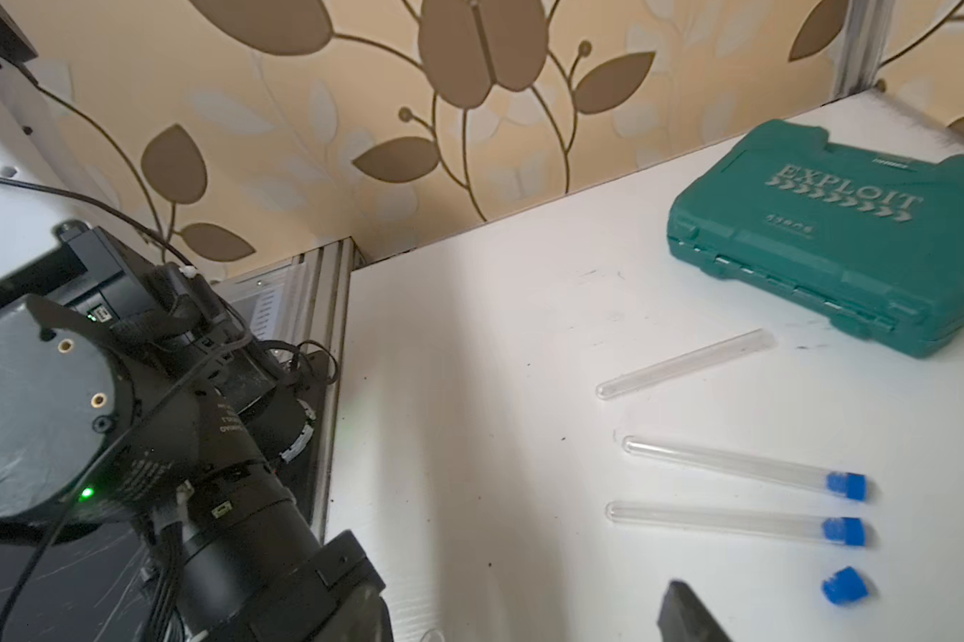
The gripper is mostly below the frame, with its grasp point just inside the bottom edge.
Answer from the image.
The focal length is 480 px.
The forward distance from the fingertips along the gripper's pointing direction to the tool case at [883, 238] is 31.6 centimetres.
The gap between the jaw tips and the bright blue stopper at [845, 483] is about 32.1 centimetres.
The left/right gap between the gripper fingers and the tool case at [883, 238] measures 29.3 centimetres right.
Moving straight along its axis, the tool tip reaches the level of the test tube at [759, 339] after 31.1 centimetres.
Relative to the end effector, the test tube at [759, 339] falls on the right.
